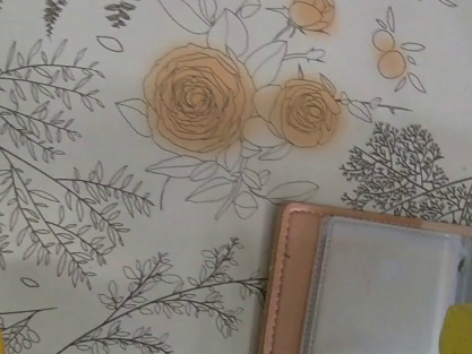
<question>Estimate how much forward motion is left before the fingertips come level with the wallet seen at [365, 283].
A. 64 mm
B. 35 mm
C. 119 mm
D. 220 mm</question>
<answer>A</answer>
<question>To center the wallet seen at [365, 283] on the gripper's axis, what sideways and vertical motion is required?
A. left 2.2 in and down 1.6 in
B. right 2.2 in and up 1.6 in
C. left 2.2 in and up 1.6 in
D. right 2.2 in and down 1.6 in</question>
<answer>D</answer>
